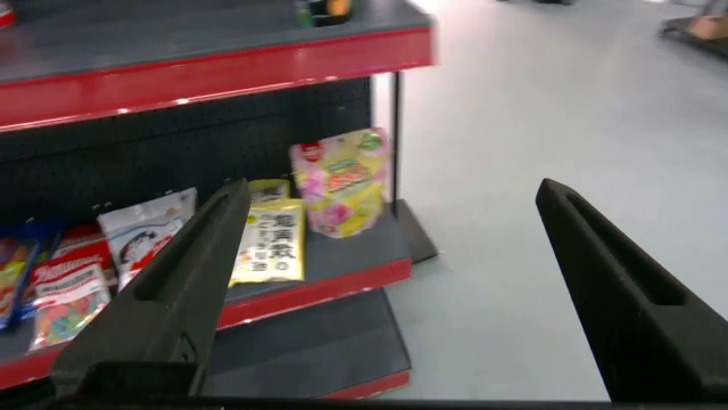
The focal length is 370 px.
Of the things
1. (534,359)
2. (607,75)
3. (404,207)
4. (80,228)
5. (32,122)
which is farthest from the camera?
(607,75)

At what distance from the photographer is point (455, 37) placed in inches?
92.60

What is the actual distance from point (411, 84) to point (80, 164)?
5.332 ft

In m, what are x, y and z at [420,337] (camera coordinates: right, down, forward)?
(0.164, 0.393, 1.126)

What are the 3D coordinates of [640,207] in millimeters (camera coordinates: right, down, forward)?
(1122, 5, 1530)

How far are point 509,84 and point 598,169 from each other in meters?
0.665

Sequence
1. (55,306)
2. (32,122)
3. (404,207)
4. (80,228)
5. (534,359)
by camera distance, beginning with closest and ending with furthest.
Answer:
(32,122)
(55,306)
(80,228)
(534,359)
(404,207)

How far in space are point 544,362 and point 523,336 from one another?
0.086 m

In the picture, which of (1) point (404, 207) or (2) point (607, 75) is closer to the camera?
(1) point (404, 207)

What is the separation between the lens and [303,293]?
669 mm

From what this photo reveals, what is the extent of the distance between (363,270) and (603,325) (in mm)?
606

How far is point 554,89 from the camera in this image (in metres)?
2.017

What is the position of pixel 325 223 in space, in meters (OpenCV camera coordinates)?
(-0.075, 0.033, 0.717)

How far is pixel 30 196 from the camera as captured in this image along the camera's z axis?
723 millimetres

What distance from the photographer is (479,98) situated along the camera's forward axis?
1.942 metres

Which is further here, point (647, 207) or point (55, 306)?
point (647, 207)

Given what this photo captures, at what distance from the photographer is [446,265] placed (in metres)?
1.298

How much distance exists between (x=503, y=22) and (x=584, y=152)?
1.247 meters

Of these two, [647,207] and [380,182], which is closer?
[380,182]

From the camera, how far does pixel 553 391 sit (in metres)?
1.036

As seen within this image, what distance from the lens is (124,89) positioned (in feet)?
1.138

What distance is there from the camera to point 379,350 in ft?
3.274

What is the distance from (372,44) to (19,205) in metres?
0.781
